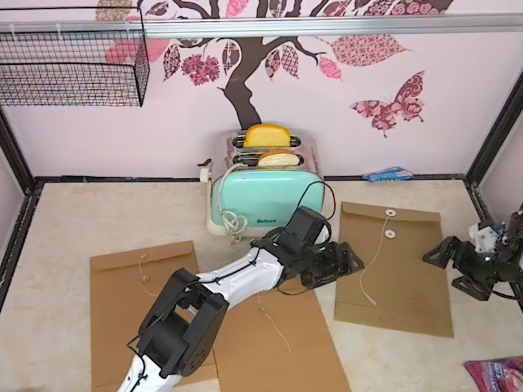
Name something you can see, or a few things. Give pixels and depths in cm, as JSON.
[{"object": "yellow bread slice", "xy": [257, 136], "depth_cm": 104.4}]
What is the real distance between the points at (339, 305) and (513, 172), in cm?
58.7
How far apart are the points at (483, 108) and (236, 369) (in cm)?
84.6
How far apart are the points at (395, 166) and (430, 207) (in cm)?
14.4
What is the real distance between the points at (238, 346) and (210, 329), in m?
0.31
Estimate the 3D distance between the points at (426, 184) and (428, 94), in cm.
25.0
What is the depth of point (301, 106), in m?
1.12
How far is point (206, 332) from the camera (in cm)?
63.5
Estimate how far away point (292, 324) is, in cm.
96.0
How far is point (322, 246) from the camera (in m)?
0.92
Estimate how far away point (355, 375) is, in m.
0.90
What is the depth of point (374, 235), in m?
1.12
